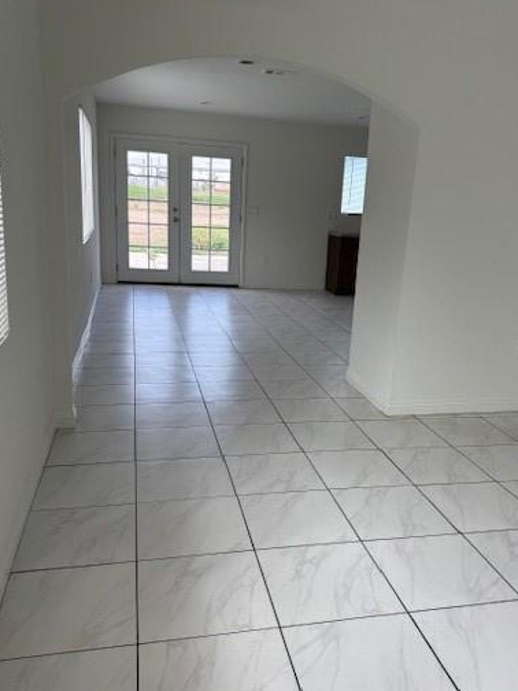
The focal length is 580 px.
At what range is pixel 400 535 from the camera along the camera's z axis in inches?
92.2

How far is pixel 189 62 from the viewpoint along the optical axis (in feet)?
15.9

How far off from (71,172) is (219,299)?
3.79 m

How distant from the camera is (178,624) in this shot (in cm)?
181

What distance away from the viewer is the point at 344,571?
2.09 meters

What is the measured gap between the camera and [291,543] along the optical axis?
2.26 meters

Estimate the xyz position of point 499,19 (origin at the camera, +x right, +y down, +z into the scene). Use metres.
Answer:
(1.34, -1.81, 3.20)

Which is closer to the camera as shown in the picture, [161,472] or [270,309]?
[161,472]

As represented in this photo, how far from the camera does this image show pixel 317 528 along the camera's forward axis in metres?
2.37

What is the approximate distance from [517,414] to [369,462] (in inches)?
57.0

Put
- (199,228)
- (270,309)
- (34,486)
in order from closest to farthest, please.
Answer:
(34,486), (270,309), (199,228)

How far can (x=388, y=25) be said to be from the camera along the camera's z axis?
3094mm

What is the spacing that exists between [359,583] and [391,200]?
8.01 feet

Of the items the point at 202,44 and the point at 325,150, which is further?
the point at 325,150

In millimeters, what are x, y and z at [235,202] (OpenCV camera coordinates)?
(-345, -2089, 8496)

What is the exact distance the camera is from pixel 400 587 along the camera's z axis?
2014 millimetres

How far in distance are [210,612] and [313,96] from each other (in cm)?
566

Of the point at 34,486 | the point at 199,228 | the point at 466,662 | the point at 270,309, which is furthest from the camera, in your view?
the point at 199,228

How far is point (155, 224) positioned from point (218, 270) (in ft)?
3.70

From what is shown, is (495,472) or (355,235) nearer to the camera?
(495,472)

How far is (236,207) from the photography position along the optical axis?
853 centimetres

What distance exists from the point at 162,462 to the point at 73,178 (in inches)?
86.0

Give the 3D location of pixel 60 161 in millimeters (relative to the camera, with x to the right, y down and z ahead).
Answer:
(-1008, -939, 3009)
